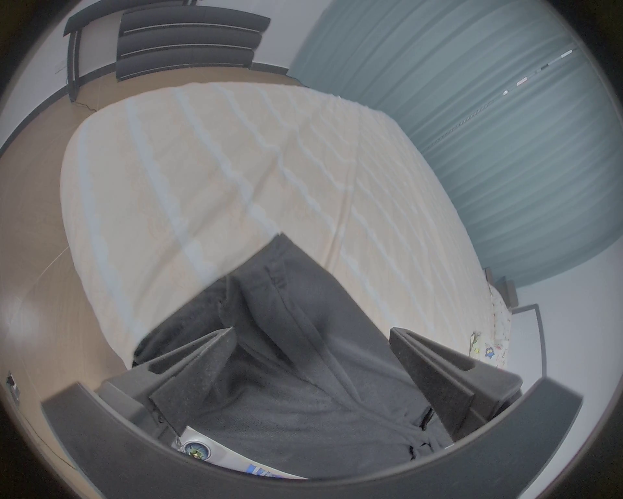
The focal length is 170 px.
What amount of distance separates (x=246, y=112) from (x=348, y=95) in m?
1.657

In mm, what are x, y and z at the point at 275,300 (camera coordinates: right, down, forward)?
(-31, 45, 142)

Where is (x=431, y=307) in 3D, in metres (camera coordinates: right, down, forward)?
(0.261, 0.125, 0.307)

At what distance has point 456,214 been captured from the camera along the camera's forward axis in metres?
0.903

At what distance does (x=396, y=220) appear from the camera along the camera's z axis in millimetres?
333

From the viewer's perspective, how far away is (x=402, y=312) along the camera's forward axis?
0.820 feet

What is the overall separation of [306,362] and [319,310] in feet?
0.167

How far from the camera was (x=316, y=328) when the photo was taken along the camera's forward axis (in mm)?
152

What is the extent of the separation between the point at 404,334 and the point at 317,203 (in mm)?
192

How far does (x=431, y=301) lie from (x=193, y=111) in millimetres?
557

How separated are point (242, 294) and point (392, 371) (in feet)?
0.695

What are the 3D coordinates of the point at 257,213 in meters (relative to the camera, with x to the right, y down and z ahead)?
(-0.058, -0.039, 0.177)

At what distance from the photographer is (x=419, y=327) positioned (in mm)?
263

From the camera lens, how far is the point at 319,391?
13.2 centimetres

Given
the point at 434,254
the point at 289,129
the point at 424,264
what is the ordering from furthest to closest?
the point at 434,254 → the point at 424,264 → the point at 289,129

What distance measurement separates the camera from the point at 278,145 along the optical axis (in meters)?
0.232

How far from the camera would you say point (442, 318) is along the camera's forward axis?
0.325 metres

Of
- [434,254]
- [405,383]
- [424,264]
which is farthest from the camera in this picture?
[434,254]

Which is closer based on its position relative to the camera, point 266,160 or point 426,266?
point 266,160

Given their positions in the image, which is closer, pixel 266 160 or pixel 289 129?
pixel 266 160

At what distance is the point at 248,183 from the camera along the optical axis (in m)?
0.183

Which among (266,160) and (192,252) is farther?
(266,160)

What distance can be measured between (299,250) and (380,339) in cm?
15.1
